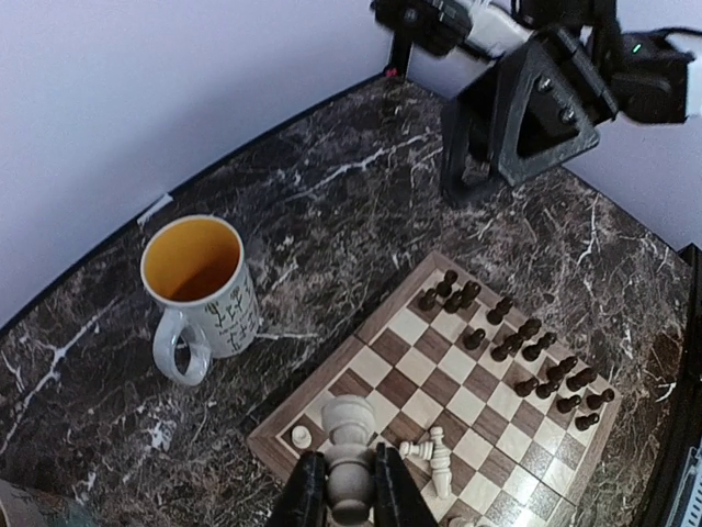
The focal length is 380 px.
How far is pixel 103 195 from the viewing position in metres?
0.41

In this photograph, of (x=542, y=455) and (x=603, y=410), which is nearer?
(x=542, y=455)

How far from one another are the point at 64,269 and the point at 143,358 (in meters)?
0.20

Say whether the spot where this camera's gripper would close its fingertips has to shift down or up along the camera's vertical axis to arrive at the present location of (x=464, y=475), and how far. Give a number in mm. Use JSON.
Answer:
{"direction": "down", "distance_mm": 130}

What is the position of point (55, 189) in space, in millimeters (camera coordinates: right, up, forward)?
(-333, 88, 345)

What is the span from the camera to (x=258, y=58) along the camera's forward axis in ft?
1.57

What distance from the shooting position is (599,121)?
0.563 ft

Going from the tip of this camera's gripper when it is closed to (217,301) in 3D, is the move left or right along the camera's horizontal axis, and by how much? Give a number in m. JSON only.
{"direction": "left", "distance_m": 0.095}

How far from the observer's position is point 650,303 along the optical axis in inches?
16.78

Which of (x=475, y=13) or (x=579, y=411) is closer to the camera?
(x=475, y=13)

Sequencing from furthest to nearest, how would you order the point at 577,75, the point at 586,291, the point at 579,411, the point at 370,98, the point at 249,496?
the point at 370,98
the point at 586,291
the point at 579,411
the point at 249,496
the point at 577,75

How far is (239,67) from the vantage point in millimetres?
464

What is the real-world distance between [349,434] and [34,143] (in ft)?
1.38

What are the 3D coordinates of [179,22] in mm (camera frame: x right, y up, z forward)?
(-190, 283, 349)

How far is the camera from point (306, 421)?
307mm

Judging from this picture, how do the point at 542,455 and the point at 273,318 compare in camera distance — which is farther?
the point at 273,318

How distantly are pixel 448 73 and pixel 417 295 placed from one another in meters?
0.55

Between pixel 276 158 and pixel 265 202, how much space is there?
0.09m

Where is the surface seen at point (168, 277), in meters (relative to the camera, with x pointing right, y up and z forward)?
(-0.155, -0.011, 0.312)

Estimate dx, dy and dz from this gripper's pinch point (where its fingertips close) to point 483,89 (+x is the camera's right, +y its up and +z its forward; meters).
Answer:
(0.079, 0.155, 0.098)

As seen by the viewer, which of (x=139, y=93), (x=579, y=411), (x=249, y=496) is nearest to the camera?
(x=249, y=496)

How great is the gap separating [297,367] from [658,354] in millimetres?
480

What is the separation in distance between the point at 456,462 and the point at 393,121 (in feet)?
1.71

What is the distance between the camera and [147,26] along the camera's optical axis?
322 mm

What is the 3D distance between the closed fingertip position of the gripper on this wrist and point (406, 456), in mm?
237

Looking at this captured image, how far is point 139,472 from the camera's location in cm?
28.4

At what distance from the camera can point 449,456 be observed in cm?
28.2
